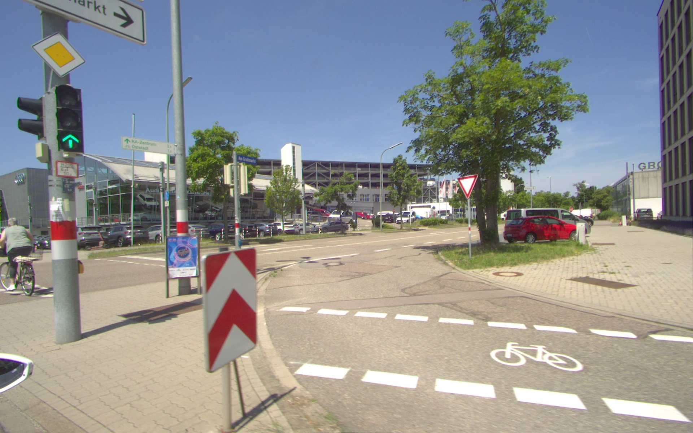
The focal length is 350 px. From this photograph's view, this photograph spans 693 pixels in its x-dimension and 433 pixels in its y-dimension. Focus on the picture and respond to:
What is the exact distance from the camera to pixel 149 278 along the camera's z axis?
33.7 ft

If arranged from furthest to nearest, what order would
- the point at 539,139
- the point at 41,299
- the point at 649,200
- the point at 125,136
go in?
the point at 649,200 → the point at 539,139 → the point at 41,299 → the point at 125,136

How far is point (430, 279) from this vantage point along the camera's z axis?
9.56 metres

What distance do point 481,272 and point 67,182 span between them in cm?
5873

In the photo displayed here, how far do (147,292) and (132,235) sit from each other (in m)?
18.5

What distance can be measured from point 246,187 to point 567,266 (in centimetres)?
970

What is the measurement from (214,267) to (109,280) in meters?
3.22

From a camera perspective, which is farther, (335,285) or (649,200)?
(649,200)

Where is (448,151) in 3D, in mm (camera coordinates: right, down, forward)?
(5174, -3513, 18047)

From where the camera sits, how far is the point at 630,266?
975 centimetres

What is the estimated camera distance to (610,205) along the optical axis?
72049mm

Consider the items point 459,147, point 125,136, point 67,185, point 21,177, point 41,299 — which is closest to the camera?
point 125,136

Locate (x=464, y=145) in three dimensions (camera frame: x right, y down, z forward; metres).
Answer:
(5.05, -3.20, 15.23)

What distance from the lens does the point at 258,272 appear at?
35.8 feet

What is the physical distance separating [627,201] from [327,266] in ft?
229

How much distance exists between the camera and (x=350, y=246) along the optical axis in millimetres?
21039

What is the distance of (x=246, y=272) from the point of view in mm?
10811

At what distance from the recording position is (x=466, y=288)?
26.4 feet

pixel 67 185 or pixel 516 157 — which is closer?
pixel 516 157

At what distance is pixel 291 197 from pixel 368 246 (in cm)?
1486

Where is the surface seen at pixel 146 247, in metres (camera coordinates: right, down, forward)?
(-11.62, 1.34, 20.52)

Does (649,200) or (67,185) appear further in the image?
(649,200)

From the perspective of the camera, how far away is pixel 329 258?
14.7m
